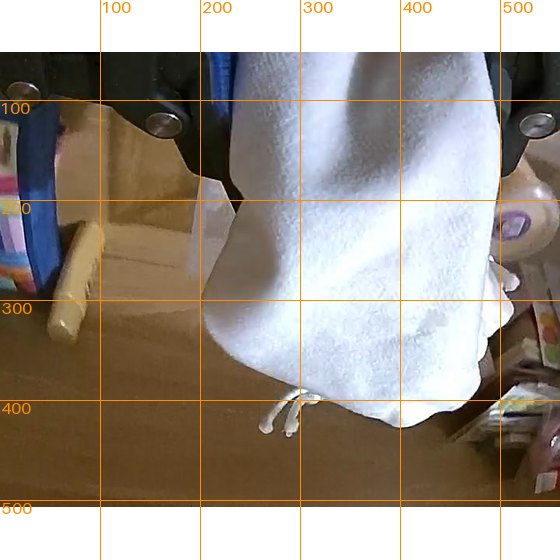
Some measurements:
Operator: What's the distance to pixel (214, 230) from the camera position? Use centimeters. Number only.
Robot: 30.7
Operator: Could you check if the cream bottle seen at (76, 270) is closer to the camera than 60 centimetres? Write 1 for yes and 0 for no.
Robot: 1
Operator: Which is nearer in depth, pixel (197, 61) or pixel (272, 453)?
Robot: pixel (197, 61)
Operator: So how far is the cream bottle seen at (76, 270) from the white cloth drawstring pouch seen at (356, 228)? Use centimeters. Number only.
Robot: 31.9
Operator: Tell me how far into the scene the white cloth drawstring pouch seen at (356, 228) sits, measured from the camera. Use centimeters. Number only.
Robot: 8.5
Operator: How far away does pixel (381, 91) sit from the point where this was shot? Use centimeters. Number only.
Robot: 8.0
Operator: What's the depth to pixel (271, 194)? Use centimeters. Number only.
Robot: 8.6
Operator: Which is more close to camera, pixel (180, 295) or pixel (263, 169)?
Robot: pixel (263, 169)
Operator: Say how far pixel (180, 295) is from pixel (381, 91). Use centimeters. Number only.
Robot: 36.2
